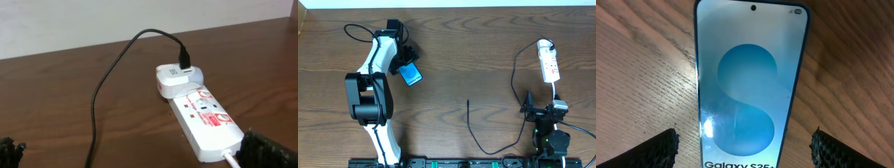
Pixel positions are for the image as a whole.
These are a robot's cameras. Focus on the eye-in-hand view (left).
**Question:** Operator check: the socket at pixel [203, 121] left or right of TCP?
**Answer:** That's right.

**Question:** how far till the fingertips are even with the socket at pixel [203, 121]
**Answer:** Estimated 17.4 cm.

